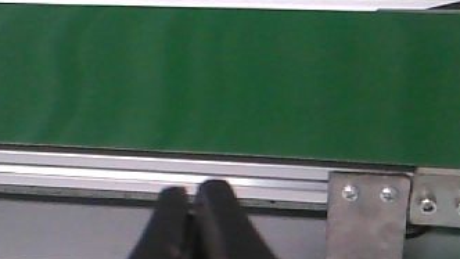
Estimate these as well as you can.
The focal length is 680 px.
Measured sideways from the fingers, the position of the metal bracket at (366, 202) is 7.1cm right.
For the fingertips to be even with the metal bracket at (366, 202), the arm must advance 15.2cm.
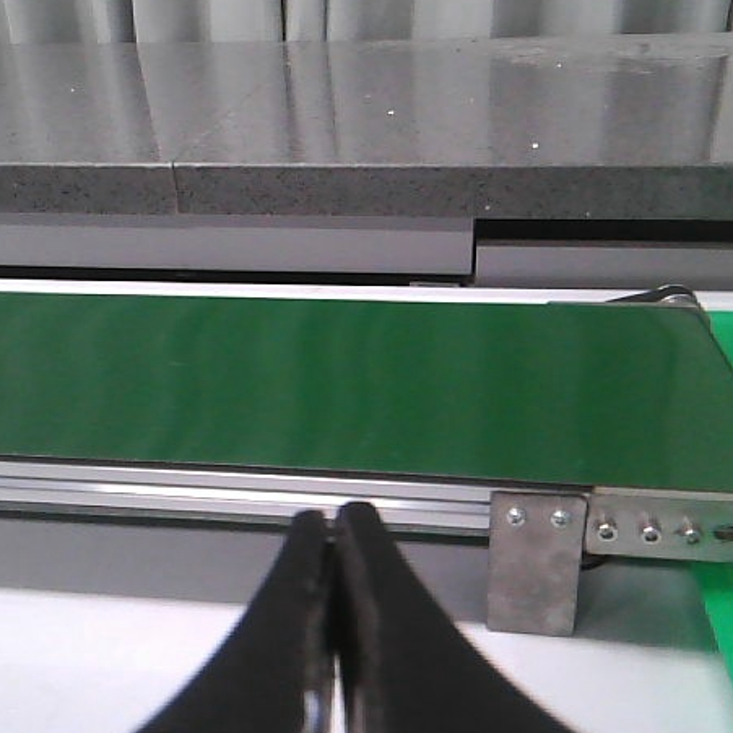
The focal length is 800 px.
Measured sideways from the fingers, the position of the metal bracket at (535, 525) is 7.2cm right.
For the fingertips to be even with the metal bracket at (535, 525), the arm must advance 15.3cm.
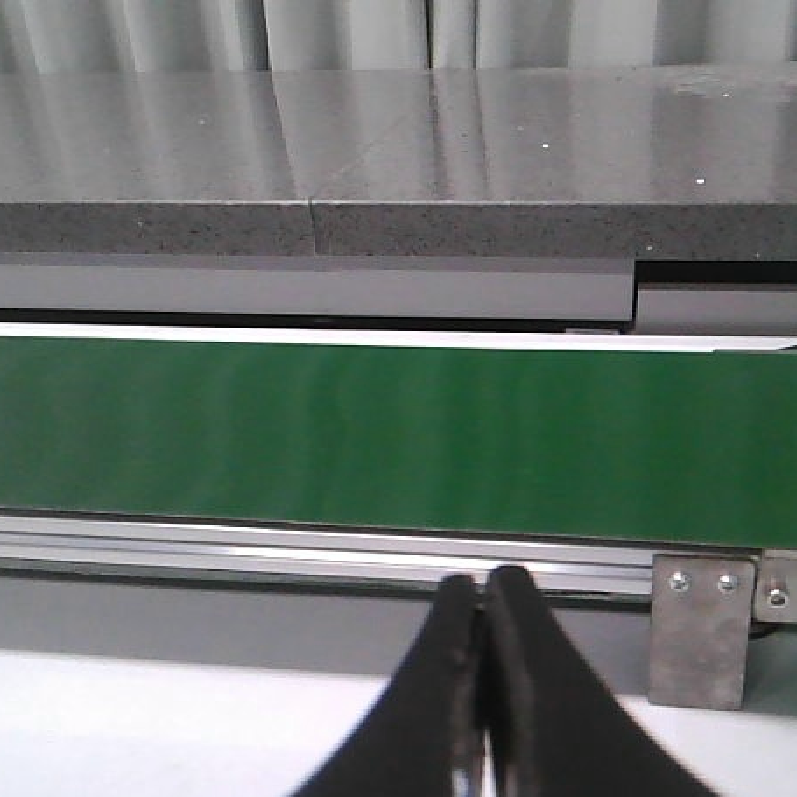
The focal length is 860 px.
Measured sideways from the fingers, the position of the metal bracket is 7.1cm right.
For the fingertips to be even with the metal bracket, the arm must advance 15.2cm.
